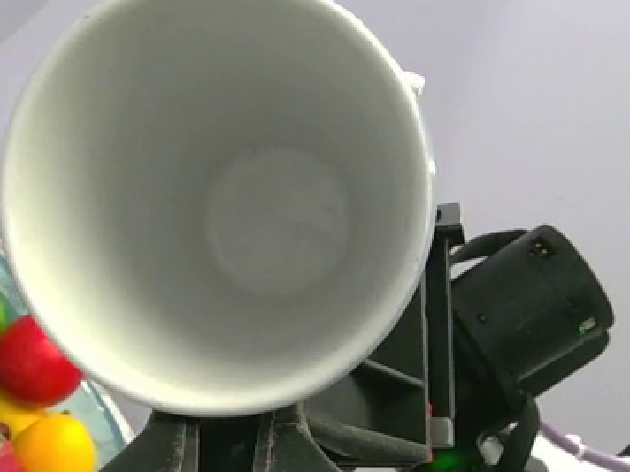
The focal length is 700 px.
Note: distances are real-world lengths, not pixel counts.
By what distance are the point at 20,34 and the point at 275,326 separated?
3.006ft

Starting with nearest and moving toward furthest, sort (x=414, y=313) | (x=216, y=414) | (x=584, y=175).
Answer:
(x=216, y=414)
(x=414, y=313)
(x=584, y=175)

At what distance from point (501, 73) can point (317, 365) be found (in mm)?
755

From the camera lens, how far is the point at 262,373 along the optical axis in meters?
0.115

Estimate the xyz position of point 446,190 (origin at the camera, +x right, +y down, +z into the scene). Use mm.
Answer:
(149, -51, 811)

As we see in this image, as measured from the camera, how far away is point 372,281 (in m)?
0.119

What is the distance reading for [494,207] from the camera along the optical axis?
0.799 metres

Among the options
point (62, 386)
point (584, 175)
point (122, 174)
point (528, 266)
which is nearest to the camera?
point (122, 174)

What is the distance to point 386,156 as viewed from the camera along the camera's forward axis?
0.119 meters

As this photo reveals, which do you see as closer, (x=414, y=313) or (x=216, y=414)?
(x=216, y=414)

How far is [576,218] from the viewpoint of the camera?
0.781 meters

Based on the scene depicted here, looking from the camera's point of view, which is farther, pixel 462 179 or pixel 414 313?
pixel 462 179

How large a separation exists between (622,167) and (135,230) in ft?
2.431

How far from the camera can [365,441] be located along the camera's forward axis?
0.185 m

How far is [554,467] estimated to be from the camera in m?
0.391

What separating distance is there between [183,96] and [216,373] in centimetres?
5.1

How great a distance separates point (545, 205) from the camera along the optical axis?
2.584 feet

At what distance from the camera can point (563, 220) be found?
0.785 m

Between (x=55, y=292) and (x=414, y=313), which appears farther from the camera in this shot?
(x=414, y=313)

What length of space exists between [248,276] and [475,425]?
0.724 ft

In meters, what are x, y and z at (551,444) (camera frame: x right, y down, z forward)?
(0.139, 0.123, 0.407)

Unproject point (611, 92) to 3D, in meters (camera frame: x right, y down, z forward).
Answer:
(0.317, -0.152, 0.782)

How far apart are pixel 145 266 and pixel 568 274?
0.221 meters
